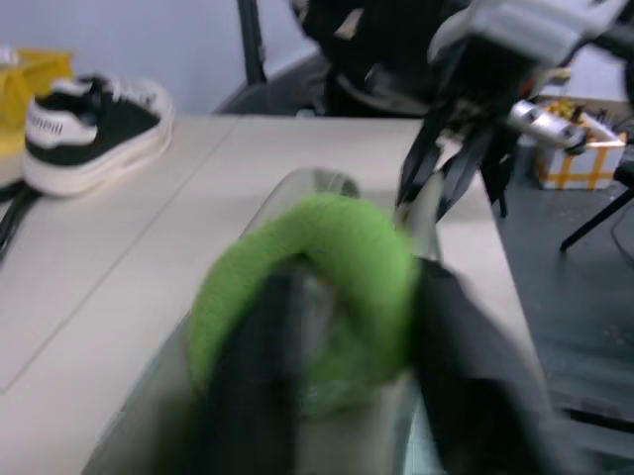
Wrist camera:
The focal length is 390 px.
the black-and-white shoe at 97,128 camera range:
47 centimeters
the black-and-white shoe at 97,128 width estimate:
19 centimeters
